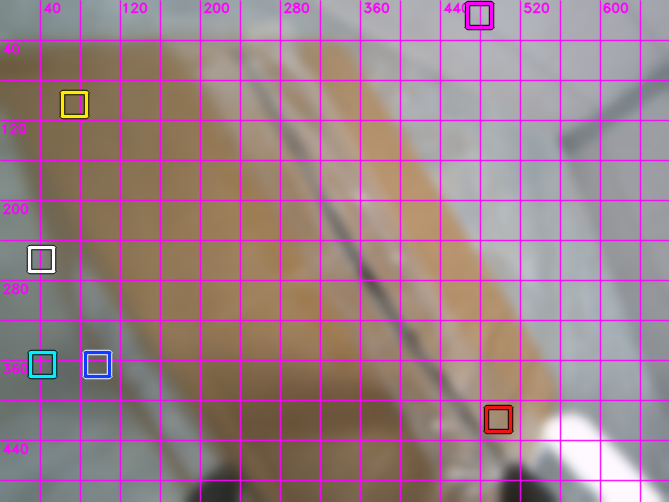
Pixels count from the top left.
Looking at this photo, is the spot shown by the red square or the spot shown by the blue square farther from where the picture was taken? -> spot shown by the blue square
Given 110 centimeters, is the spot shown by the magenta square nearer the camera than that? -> Yes.
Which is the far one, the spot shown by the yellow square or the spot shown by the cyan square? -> spot shown by the cyan square
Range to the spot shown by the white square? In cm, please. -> 22.1
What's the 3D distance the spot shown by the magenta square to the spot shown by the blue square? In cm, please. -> 59.9
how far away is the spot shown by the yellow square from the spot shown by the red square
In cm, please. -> 15.7
